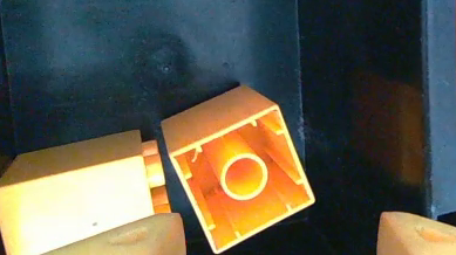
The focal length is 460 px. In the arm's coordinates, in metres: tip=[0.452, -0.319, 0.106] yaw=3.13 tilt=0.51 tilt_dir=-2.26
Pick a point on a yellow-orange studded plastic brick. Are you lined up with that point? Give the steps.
Yellow-orange studded plastic brick: pixel (237, 169)
Where the gripper would land: (235, 183)
Gap right in the image ≈ 0.002 m
Gap up in the image ≈ 0.003 m
Image right, in the arm's axes = (cos(yaw), sin(yaw)) = (cos(3.13), sin(3.13)) = (-1.000, 0.012)
Image up, in the arm's axes = (-sin(yaw), cos(yaw)) = (-0.012, -1.000)
Move = gap right * image right + gap up * image up = 0.002 * (-1.000, 0.012) + 0.003 * (-0.012, -1.000) = (-0.002, -0.003) m
Target = tip + move = (0.452, -0.319) + (-0.002, -0.003) = (0.450, -0.322) m
Distance to move = sqrt((-0.002)^2 + (-0.003)^2) = 0.004 m
Lined up (within 0.02 m)? 0.004 < 0.02, so yes
